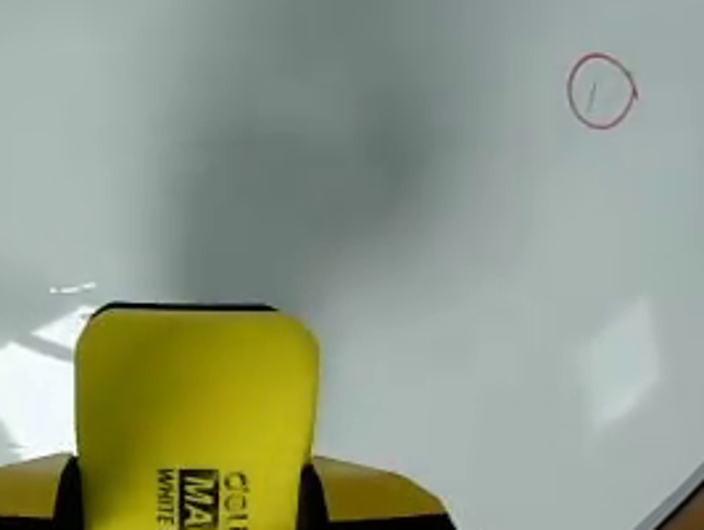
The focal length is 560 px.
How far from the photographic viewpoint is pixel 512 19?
0.22 meters

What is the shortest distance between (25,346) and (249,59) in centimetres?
13.6

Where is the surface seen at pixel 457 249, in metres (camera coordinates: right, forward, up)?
(0.043, 0.225, 0.006)

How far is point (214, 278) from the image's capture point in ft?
0.65

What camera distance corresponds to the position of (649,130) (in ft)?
0.84

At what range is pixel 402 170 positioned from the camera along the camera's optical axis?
213 millimetres

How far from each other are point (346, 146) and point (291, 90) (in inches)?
1.14

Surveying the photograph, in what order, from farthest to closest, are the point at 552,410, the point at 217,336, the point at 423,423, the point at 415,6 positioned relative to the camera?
1. the point at 552,410
2. the point at 423,423
3. the point at 415,6
4. the point at 217,336

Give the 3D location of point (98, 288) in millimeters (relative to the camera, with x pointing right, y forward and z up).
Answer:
(-90, 184, -9)

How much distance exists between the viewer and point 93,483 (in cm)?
8.9

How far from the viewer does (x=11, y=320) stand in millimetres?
175

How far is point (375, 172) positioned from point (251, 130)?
0.163ft

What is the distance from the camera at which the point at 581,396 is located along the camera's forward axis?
0.26 meters

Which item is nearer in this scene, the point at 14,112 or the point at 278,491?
the point at 278,491

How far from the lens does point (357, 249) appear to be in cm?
21.2

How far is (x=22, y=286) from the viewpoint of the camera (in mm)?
175

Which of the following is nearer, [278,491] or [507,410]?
[278,491]

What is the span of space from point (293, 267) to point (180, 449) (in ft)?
0.38

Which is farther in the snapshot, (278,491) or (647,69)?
(647,69)

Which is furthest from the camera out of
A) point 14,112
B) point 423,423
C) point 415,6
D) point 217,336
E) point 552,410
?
point 552,410

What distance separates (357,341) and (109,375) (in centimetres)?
13.4

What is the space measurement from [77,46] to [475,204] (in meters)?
0.17

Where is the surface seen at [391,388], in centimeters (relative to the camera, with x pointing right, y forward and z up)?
(1.8, 22.4, -5.0)
